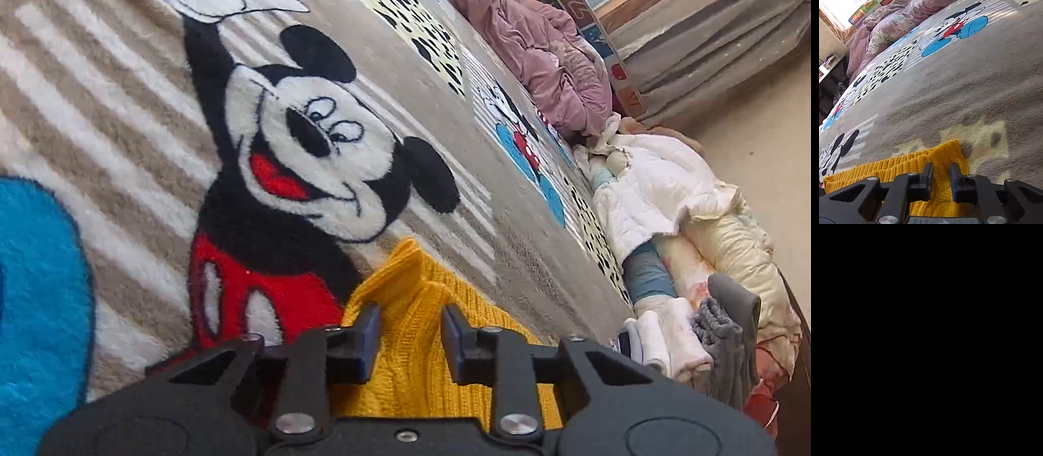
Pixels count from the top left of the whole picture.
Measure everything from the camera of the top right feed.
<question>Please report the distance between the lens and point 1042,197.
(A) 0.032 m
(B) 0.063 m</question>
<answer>(B)</answer>
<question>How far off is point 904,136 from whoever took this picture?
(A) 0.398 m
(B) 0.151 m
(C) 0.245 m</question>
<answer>(C)</answer>
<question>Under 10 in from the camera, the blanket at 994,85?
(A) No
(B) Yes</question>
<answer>(B)</answer>
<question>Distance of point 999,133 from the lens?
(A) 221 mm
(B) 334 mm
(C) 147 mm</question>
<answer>(C)</answer>
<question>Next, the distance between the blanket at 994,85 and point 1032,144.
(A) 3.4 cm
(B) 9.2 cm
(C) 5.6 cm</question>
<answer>(B)</answer>
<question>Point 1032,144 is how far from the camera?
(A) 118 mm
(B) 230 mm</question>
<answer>(A)</answer>
